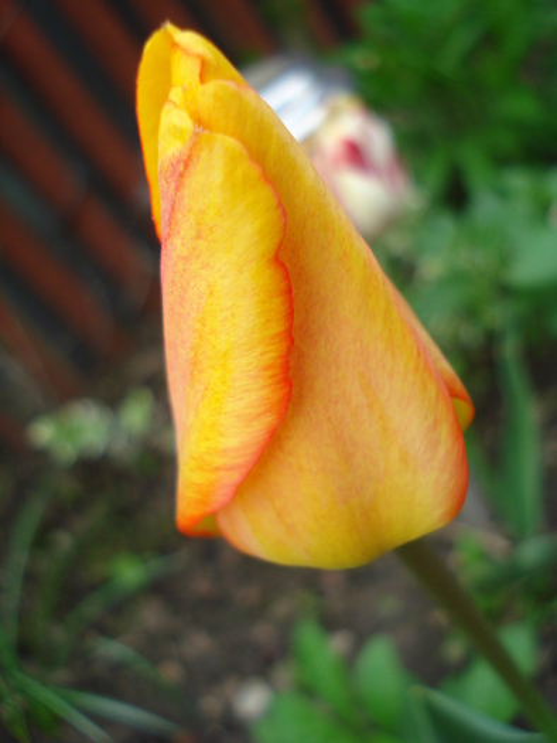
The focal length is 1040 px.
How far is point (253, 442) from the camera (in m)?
0.124
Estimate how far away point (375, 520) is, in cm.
12.9
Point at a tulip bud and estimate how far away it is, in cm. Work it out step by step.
Pixel: (286, 334)
Edge pixels: (167, 24), (366, 559)
Span in pixels = √((366 - 167)² + (559 - 24)²) = 571 px
Real span ≈ 6.8 cm
Distance from the camera = focal length · real span / span in pixels = 1040 · 6.8 / 571 = 12.4 cm
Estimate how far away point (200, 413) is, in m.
0.126
